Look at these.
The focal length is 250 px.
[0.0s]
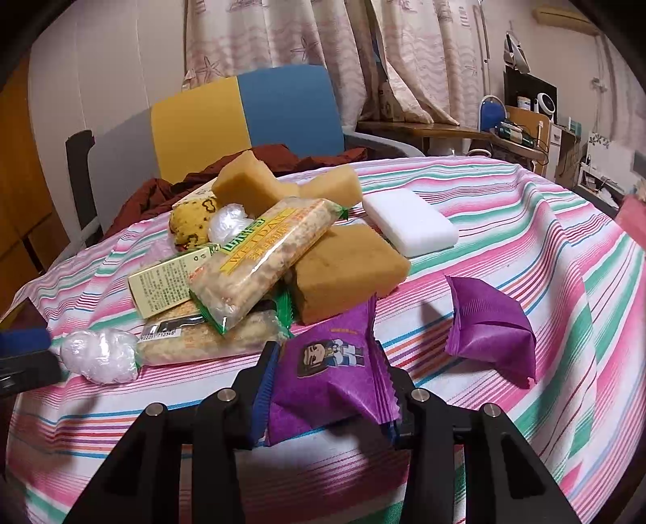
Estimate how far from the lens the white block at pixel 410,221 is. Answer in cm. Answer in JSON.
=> {"estimate_cm": 19.7}
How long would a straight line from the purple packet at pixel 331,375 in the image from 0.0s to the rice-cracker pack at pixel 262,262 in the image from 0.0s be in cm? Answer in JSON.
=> {"estimate_cm": 7.0}
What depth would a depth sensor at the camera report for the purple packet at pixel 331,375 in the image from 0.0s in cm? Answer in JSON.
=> {"estimate_cm": 7.9}
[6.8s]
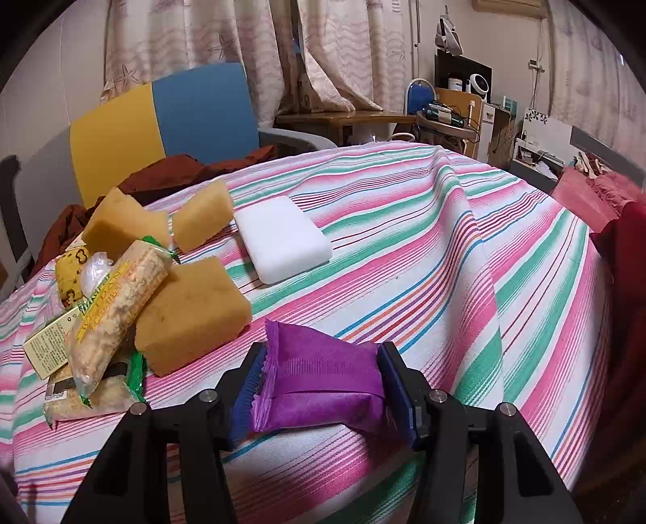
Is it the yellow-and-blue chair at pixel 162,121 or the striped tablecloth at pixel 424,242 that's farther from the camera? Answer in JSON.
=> {"estimate": "yellow-and-blue chair"}
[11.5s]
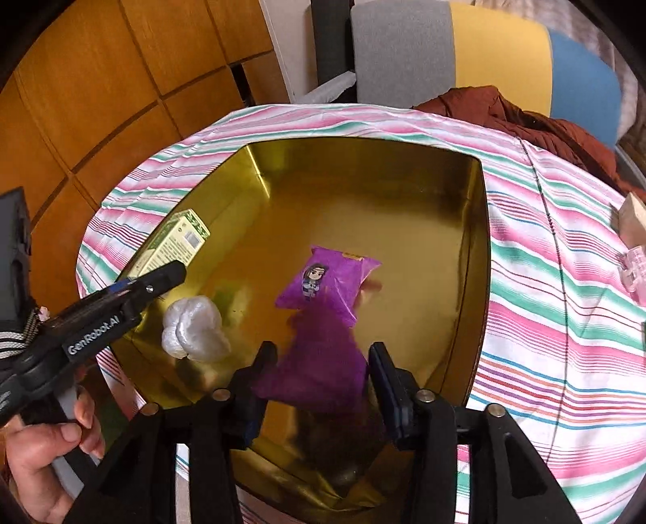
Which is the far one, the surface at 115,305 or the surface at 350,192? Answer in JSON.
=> {"estimate": "surface at 350,192"}
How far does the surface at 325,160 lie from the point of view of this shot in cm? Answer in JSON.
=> {"estimate_cm": 25.3}
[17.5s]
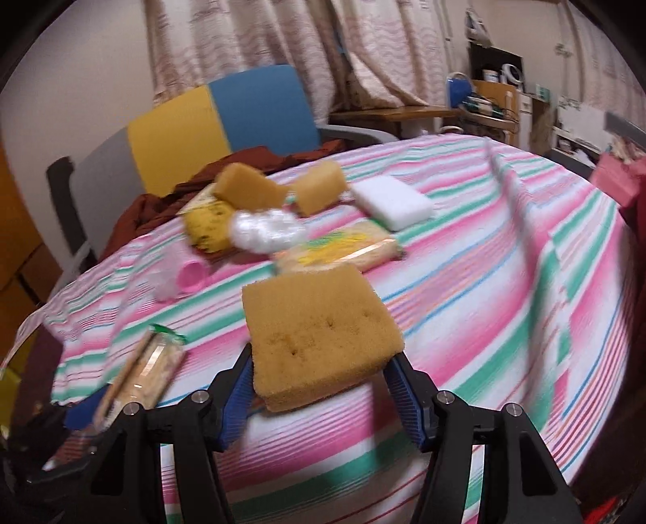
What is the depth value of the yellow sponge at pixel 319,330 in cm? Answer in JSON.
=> {"estimate_cm": 10.7}
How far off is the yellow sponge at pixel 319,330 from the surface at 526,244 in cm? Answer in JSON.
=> {"estimate_cm": 18.7}
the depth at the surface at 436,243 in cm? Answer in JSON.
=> {"estimate_cm": 20.0}
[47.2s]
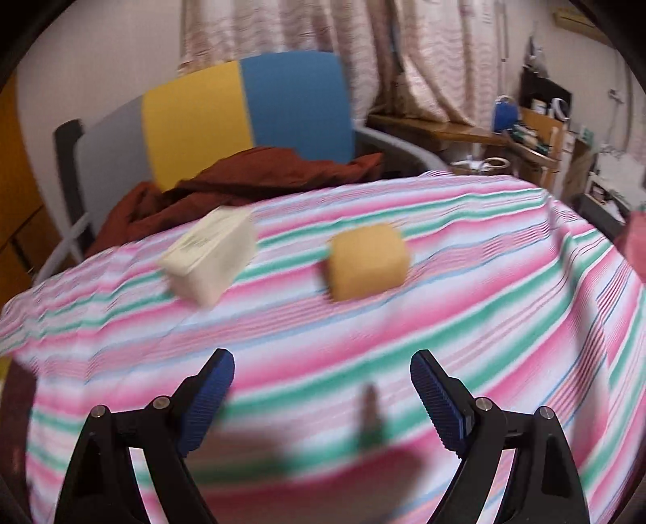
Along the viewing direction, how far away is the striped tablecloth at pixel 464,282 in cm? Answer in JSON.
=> {"estimate_cm": 20.6}
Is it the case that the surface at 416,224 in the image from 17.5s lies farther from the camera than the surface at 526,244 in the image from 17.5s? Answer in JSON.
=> {"estimate": true}
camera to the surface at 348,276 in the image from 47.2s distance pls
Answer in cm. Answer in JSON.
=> {"estimate_cm": 18.8}
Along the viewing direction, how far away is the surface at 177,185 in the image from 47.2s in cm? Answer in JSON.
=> {"estimate_cm": 43.3}
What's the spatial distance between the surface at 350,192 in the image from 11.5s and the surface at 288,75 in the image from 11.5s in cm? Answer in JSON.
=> {"estimate_cm": 130.1}
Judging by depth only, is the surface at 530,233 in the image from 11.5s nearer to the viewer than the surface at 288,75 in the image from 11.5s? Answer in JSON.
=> {"estimate": true}
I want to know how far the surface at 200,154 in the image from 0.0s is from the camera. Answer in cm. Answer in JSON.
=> {"estimate_cm": 76.3}
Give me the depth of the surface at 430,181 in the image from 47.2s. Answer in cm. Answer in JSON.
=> {"estimate_cm": 37.4}
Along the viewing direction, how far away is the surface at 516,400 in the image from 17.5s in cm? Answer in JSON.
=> {"estimate_cm": 9.1}
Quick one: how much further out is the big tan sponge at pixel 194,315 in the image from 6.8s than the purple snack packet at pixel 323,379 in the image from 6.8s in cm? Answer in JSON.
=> {"estimate_cm": 3.0}
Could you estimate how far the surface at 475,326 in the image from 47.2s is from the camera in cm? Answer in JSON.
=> {"estimate_cm": 17.1}
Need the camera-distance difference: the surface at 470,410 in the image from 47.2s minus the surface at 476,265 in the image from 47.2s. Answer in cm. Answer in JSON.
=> {"estimate_cm": -15.6}
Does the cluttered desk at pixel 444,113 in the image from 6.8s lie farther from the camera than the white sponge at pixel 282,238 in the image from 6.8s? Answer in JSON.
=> {"estimate": true}
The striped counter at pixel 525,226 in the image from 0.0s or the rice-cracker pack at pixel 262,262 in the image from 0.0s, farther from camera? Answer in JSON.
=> {"estimate": "striped counter"}
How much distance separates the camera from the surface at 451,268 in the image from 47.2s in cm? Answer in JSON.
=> {"estimate_cm": 21.9}
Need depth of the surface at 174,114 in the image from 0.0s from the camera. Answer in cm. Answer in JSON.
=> {"estimate_cm": 66.9}
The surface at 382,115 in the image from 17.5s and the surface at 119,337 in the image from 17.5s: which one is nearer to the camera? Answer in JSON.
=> {"estimate": "surface at 119,337 in the image from 17.5s"}
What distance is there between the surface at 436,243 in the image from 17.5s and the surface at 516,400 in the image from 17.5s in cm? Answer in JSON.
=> {"estimate_cm": 14.6}
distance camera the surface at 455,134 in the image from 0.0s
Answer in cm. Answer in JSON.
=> {"estimate_cm": 76.4}
